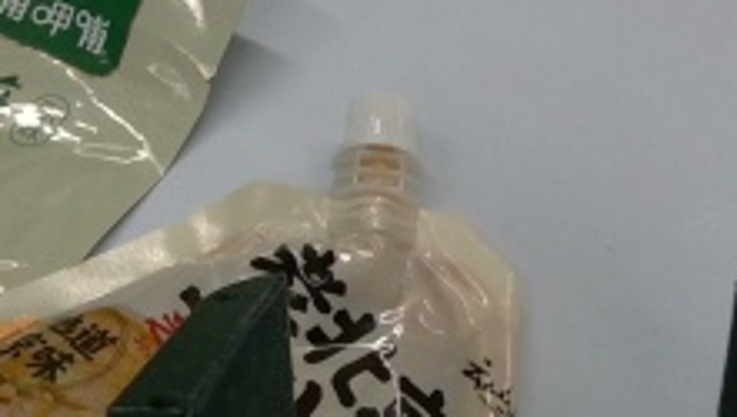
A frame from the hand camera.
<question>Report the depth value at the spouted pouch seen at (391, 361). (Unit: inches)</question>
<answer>Roughly 6.3 in.</answer>
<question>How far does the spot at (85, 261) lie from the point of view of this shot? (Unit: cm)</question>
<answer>Roughly 17.0 cm.</answer>
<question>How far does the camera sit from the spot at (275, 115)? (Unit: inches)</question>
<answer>Roughly 8.1 in.</answer>
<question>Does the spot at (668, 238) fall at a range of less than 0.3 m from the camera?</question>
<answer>Yes.</answer>
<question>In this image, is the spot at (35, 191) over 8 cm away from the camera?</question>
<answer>Yes.</answer>
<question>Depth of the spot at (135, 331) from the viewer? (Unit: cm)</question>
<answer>Roughly 15.7 cm.</answer>
